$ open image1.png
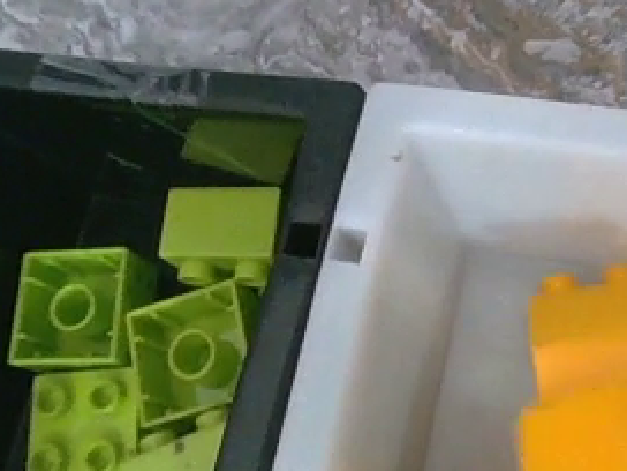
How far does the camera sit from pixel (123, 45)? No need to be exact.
About 12 inches
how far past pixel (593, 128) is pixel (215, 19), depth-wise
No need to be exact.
About 5 inches
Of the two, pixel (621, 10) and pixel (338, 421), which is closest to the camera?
Pixel (338, 421)
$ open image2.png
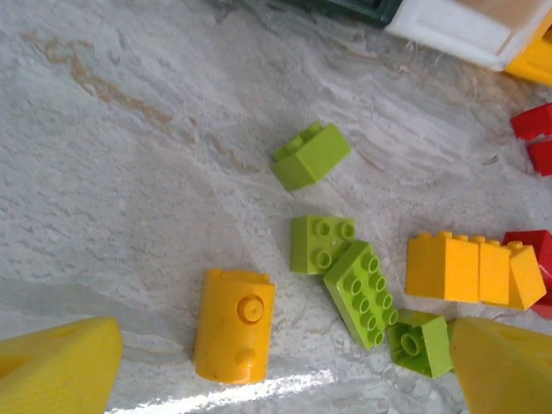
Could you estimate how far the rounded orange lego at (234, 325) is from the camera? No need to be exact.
About 6 inches
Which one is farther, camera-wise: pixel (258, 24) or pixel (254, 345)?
Pixel (258, 24)
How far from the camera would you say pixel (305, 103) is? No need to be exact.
About 9 inches
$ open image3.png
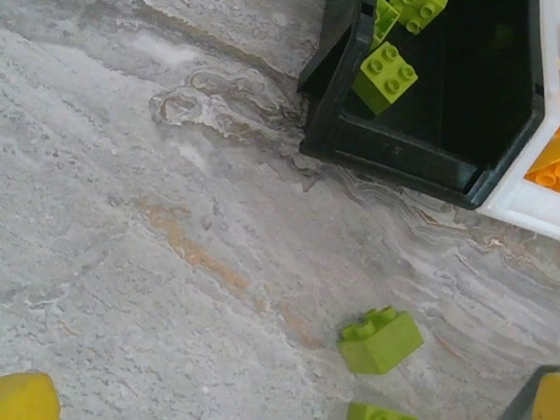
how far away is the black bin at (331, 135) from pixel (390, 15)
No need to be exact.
About 5 inches
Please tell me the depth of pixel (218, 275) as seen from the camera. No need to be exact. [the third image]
About 10 inches
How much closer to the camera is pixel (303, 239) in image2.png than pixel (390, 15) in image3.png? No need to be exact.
5 inches
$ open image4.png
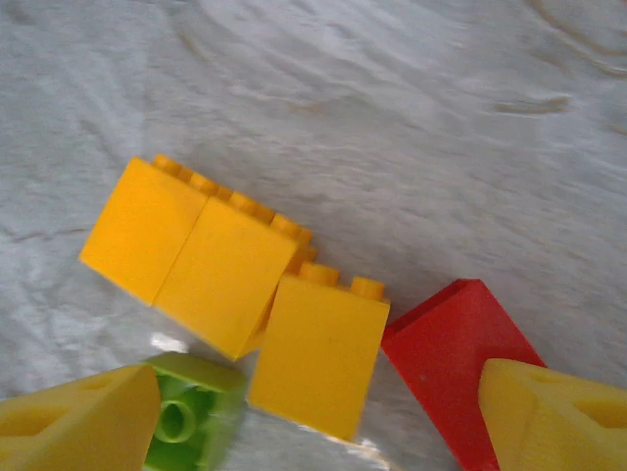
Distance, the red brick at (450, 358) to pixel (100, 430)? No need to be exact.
About 3 inches
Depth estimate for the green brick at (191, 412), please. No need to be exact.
About 5 inches
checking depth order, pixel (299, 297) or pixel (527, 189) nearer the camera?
Pixel (299, 297)
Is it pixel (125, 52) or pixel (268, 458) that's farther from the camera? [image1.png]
Pixel (125, 52)
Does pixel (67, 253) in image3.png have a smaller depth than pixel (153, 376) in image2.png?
No
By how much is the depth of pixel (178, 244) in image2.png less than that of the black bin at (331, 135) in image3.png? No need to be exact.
3 inches
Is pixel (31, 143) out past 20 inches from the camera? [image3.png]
No
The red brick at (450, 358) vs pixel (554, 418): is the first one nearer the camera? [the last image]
No
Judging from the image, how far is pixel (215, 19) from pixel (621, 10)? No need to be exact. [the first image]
About 5 inches
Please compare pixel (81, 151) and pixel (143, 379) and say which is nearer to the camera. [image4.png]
Pixel (143, 379)
